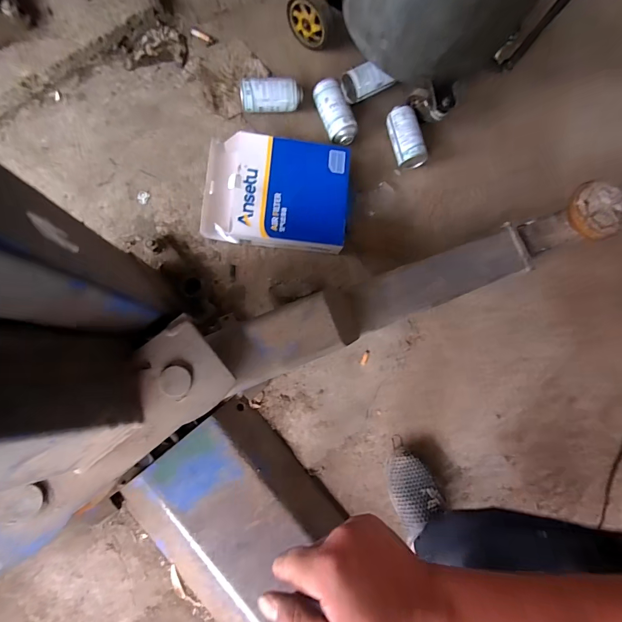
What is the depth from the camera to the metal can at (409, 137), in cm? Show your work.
Edges: (397, 106), (416, 168)
Physical span across the line of sight: about 14.9 cm
Span in the image = sqrt((416 - 397)^2 + (168 - 106)^2) = 65 px
Focal length: about 350 px
Depth = focal length * physical span / span in the image = 350 * 14.9 / 65 = 80.2 cm
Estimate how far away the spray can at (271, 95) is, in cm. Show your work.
Edges: (239, 95), (302, 95)
Physical span across the line of sight: about 13.9 cm
Span in the image = 302 - 239 = 63 px
Depth = focal length * physical span / span in the image = 350 * 13.9 / 63 = 77.2 cm
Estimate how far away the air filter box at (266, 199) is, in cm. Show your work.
Edges: (203, 195), (349, 195)
Physical span across the line of sight: about 31.8 cm
Span in the image = 349 - 203 = 146 px
Depth = focal length * physical span / span in the image = 350 * 31.8 / 146 = 76.2 cm
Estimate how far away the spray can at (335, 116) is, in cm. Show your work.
Edges: (321, 80), (349, 145)
Physical span across the line of sight: about 15.9 cm
Span in the image = sqrt((349 - 321)^2 + (145 - 80)^2) = 71 px
Depth = focal length * physical span / span in the image = 350 * 15.9 / 71 = 78.4 cm
